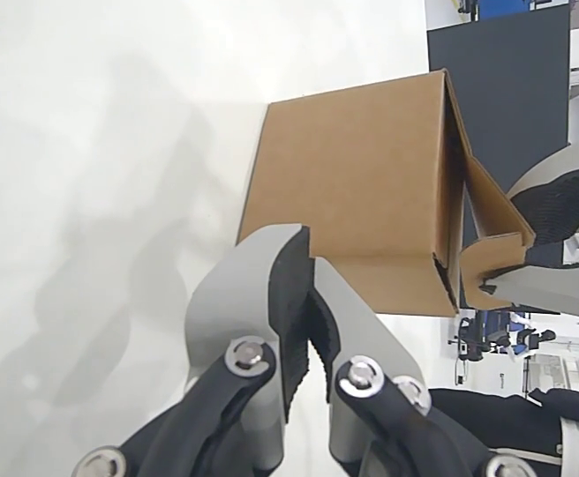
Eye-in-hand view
Prompt: How far does the camera sit from the point at 205,160? Use inches. Reply in plain English.
Response: The depth is 6.7 inches.

Prompt: Range to the point at 99,108? Use inches. Reply in plain English.
Response: 5.1 inches, roughly.

Prompt: Need to know the nearer one: the point at 432,128 or the point at 369,452. Reply in plain English.
Response: Looks like the point at 369,452.

Prompt: Please compute the straight-line distance between the point at 124,319 and the point at 409,223. Use inches. Reply in plain English.
Response: That's roughly 4.1 inches.

Prompt: In this image, which is closer: the point at 16,296 or the point at 124,319? Reply in plain English.
Response: It's the point at 16,296.

Prompt: What depth would a depth sensor at the camera report for the point at 409,223? Use inches. Reply in plain English.
Response: I'd say 6.2 inches.

